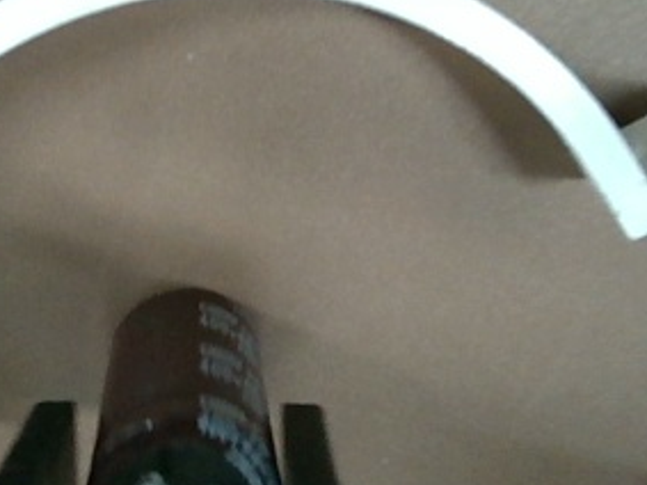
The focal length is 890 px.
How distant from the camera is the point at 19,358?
0.17 metres

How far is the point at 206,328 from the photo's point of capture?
0.518 feet

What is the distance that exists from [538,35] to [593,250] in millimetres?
45

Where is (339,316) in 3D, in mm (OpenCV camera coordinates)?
(3, 14, 178)

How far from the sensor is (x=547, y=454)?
196 mm

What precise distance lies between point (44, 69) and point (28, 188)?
0.02 metres

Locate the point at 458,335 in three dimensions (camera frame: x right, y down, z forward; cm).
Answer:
(2.6, 1.8, 18.3)

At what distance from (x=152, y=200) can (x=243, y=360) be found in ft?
0.11

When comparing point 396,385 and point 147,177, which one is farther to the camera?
point 396,385

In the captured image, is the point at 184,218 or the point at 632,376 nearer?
the point at 184,218

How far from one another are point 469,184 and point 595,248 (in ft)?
0.10

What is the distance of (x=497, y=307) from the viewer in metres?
0.18

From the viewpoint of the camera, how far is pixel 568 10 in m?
0.16

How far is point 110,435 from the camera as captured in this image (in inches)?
5.30

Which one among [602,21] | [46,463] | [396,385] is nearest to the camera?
[46,463]

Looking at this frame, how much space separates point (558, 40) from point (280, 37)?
0.05 meters

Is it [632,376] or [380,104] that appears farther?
[632,376]

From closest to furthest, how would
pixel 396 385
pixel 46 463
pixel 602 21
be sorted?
pixel 46 463, pixel 602 21, pixel 396 385

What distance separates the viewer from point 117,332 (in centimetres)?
16.7

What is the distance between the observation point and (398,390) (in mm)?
185

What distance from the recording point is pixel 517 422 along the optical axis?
0.19 m

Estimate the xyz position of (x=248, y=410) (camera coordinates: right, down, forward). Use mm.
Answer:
(-12, 26, 142)

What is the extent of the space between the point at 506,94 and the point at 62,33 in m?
0.08
